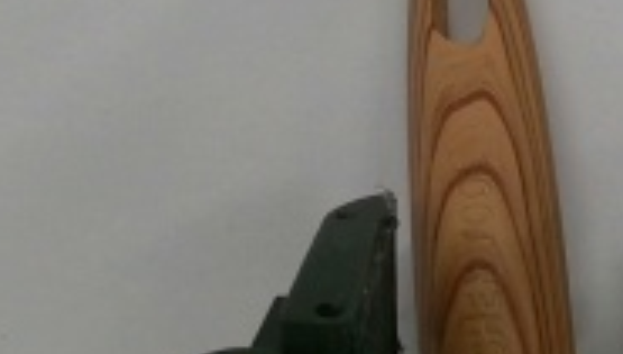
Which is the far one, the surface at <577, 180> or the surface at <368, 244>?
the surface at <577, 180>
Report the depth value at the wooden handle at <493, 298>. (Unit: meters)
Approximately 0.088 m.
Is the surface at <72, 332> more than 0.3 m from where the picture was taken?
No.
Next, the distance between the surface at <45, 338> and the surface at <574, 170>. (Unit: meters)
The distance is about 0.095 m.
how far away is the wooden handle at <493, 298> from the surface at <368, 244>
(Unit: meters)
Straight line: 0.017 m.
